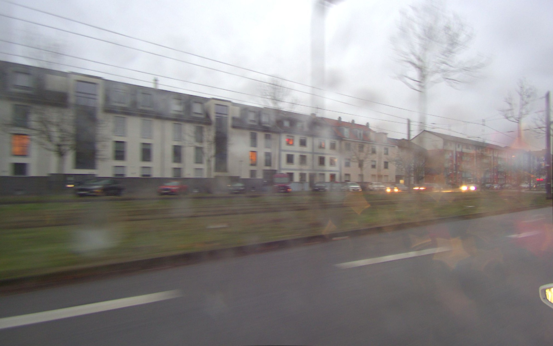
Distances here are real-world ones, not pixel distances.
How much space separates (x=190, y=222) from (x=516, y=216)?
12.9 m

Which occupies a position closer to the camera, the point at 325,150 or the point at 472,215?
the point at 472,215

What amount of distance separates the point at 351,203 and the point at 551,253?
30.0 ft

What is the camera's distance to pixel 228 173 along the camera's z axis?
41866 mm

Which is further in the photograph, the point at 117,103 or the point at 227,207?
the point at 117,103

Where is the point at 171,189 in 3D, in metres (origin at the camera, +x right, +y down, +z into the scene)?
(-9.87, 1.28, 26.13)

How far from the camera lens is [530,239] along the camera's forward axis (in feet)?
23.3

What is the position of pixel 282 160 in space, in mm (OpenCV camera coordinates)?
(639, -2395, 47354)

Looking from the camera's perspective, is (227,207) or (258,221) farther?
(227,207)

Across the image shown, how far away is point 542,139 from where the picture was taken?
2286 centimetres

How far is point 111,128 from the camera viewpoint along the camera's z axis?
32941 millimetres

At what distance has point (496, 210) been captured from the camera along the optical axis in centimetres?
1340

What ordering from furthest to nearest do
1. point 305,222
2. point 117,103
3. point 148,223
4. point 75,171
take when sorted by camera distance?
1. point 117,103
2. point 75,171
3. point 305,222
4. point 148,223

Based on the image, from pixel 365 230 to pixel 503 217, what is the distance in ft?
23.8

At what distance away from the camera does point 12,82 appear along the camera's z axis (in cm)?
2840

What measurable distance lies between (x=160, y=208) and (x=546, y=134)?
29.0 meters

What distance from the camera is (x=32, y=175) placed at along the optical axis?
28.9 metres

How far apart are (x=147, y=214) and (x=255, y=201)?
22.0 feet

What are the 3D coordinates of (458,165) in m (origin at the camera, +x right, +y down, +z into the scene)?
(43.39, -2.32, 68.58)

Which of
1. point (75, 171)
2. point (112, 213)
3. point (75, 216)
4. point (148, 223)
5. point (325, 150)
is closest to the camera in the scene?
point (148, 223)

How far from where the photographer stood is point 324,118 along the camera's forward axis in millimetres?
59388

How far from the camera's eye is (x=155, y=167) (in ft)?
117

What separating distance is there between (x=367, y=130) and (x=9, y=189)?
190ft
